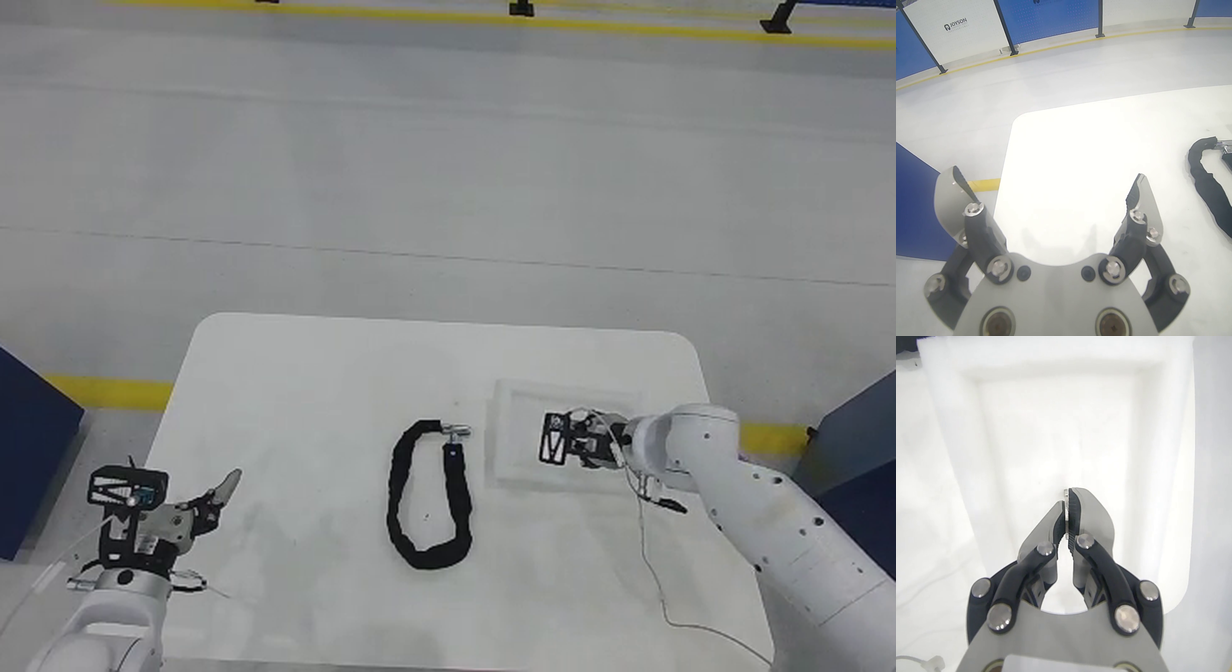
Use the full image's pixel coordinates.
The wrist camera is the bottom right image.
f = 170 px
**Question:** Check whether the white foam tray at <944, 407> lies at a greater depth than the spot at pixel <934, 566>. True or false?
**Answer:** false

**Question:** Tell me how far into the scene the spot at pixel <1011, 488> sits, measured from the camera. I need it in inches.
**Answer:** 7.3 inches

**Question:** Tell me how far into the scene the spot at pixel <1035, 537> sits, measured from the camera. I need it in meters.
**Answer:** 0.095 meters

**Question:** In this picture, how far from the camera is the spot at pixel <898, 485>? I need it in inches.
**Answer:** 5.8 inches

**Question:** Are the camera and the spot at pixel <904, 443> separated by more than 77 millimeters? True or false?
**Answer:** true

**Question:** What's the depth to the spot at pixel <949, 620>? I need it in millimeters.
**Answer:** 187 millimeters

